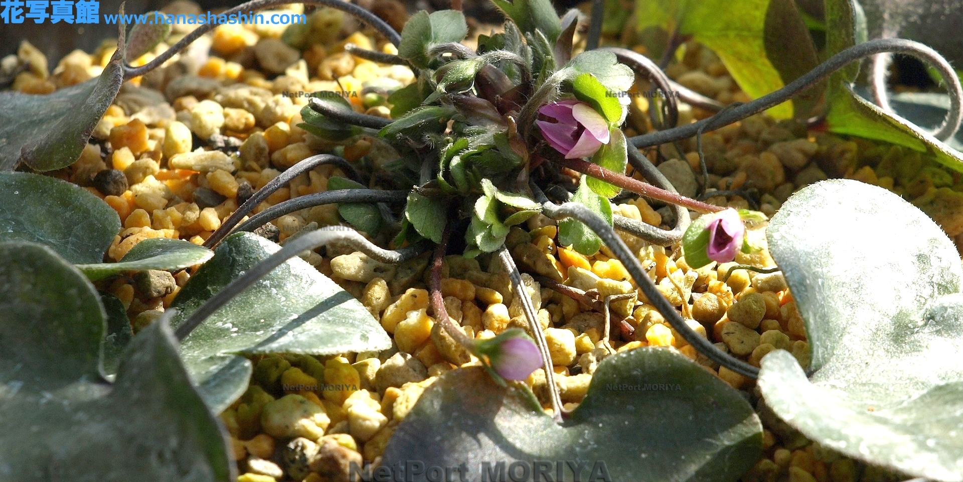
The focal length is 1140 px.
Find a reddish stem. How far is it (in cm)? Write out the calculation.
Pixel: (638, 185)
Opposite edges: (558, 160), (720, 210)
Apparent size = √((720 − 558)² + (210 − 160)²) = 170 px
Actual size ≈ 2.9 cm
Depth = focal length × actual size / apparent size = 1140 × 2.9 / 170 = 19.4 cm
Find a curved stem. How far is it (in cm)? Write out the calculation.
Pixel: (284, 256)
Opposite edges: (174, 332), (419, 247)
Apparent size = √((419 − 174)² + (332 − 247)²) = 259 px
Actual size ≈ 3.8 cm
Depth = focal length × actual size / apparent size = 1140 × 3.8 / 259 = 16.7 cm
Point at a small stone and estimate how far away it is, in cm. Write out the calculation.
Pixel: (294, 418)
Opposite edges: (261, 415), (330, 422)
Apparent size = √((330 − 261)² + (422 − 415)²) = 69 px
Actual size ≈ 1.1 cm
Depth = focal length × actual size / apparent size = 1140 × 1.1 / 69 = 18.2 cm
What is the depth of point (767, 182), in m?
0.24
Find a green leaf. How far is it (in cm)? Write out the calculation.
Pixel: (265, 317)
Opposite edges: (174, 325), (367, 310)
Apparent size = √((367 − 174)² + (325 − 310)²) = 194 px
Actual size ≈ 3.1 cm
Depth = focal length × actual size / apparent size = 1140 × 3.1 / 194 = 18.2 cm
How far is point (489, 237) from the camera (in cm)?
19.5
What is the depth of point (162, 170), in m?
0.23
